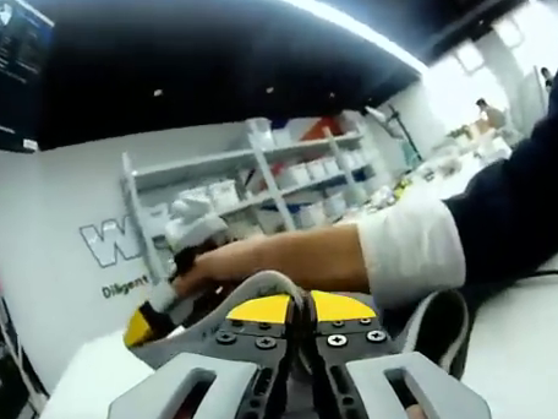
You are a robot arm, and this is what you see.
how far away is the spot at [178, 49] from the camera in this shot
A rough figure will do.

Close to 81 inches.

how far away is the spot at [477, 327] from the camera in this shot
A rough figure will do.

Close to 6 inches.

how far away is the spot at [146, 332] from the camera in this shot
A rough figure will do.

Close to 9 inches.

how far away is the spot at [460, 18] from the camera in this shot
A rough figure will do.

Close to 113 inches.

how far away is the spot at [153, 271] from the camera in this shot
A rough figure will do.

Close to 97 inches.

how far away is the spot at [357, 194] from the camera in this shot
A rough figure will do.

Close to 156 inches.

